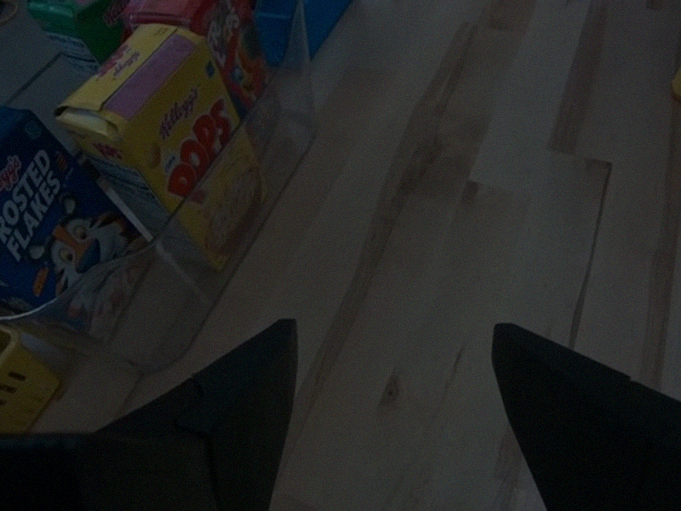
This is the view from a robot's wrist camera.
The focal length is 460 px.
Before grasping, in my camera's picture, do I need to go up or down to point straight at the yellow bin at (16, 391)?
down
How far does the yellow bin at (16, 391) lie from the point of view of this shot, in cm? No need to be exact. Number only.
24
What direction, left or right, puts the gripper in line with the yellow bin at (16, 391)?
left
